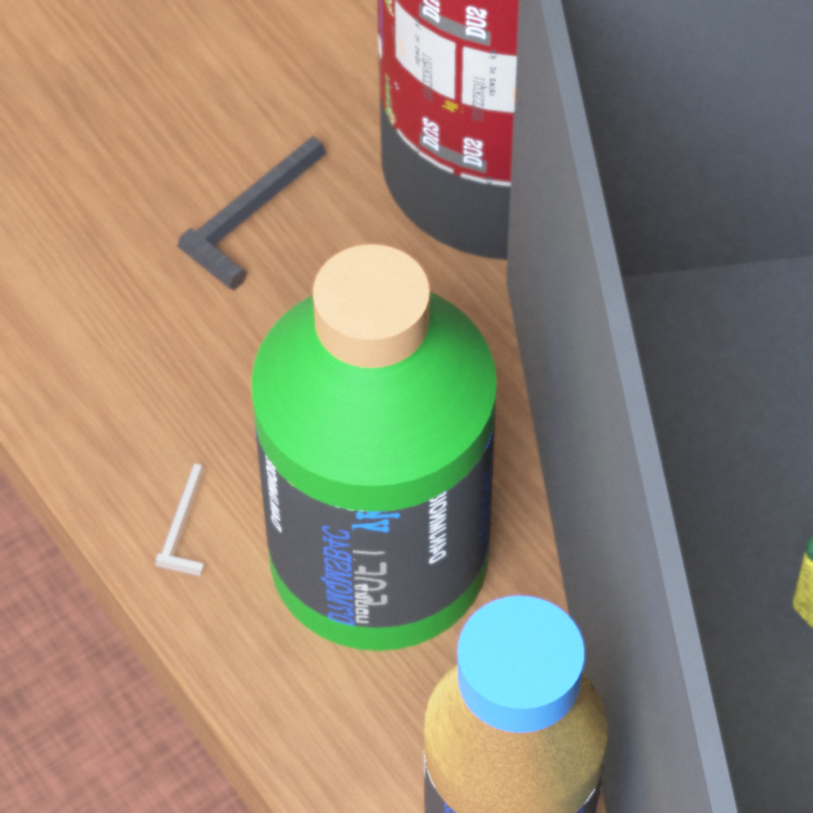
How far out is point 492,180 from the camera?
0.812 metres

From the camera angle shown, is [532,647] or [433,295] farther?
[433,295]

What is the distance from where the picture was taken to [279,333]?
70.6 centimetres

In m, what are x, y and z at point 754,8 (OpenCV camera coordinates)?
(0.098, -0.113, 0.735)

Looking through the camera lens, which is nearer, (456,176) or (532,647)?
(532,647)

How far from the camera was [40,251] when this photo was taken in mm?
849

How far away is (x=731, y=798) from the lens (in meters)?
0.560

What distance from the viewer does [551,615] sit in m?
0.624

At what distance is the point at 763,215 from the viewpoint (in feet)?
2.691

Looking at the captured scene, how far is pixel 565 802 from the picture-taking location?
0.645m

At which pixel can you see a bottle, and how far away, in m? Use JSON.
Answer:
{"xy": [515, 718], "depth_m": 0.616}

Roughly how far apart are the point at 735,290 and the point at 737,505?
80 mm

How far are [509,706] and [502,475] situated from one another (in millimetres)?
197

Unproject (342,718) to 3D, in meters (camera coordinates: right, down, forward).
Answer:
(-0.019, 0.091, 0.758)

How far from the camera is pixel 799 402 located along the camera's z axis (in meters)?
0.813

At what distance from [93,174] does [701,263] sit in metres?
0.204

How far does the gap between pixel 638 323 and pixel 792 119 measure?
3.44 inches

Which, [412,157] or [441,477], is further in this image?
[412,157]
